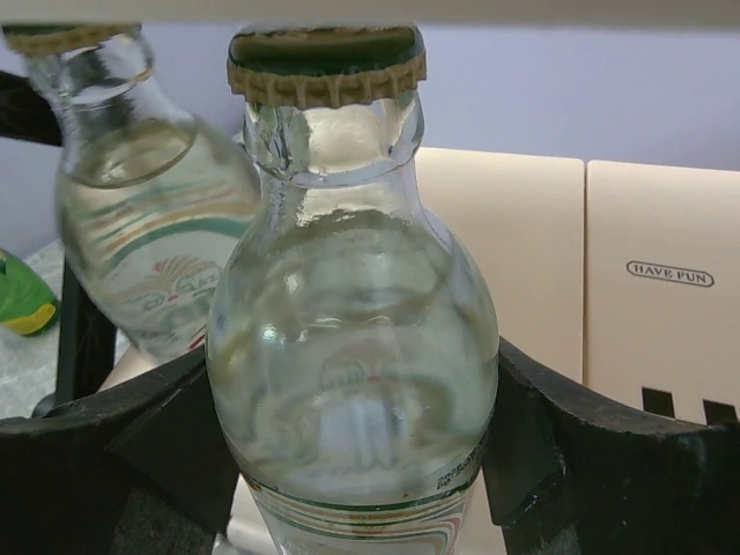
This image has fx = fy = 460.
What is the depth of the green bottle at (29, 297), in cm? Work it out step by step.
Actual size ≈ 8.4 cm
Edge pixels: (29, 267), (29, 335)
Size in pixels = 335 − 267 = 68 px
Depth = focal length × actual size / size in pixels = 460 × 8.4 / 68 = 56.8 cm
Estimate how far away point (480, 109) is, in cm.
50.5
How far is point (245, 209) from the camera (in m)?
0.14
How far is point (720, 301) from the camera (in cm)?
21.6
